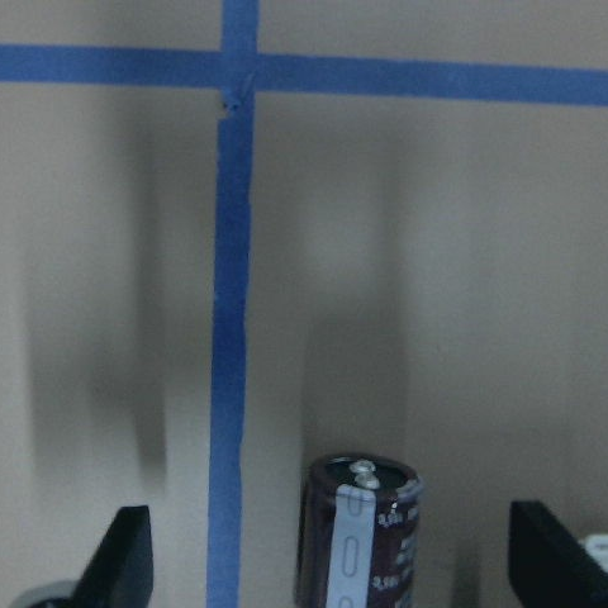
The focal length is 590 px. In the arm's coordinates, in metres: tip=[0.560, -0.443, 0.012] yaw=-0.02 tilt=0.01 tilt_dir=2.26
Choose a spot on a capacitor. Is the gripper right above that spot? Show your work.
Capacitor: pixel (362, 537)
Spot straight below the gripper: (324, 516)
Offset right in the image ≈ 0.008 m
Offset up in the image ≈ 0.004 m
Image right, in the arm's axes = (cos(yaw), sin(yaw)) = (cos(-0.02), sin(-0.02)) = (1.000, -0.020)
Image up, in the arm's axes = (-sin(yaw), cos(yaw)) = (0.020, 1.000)
Move = offset right * image right + offset up * image up = 0.008 * (1.000, -0.020) + 0.004 * (0.020, 1.000) = (0.008, 0.004) m
New position = tip + move = (0.560, -0.443) + (0.008, 0.004) = (0.568, -0.439) m
Length of the move = sqrt(0.008^2 + 0.004^2) = 0.009 m
Lined up (within 0.02 m)? 0.009 < 0.02, so yes
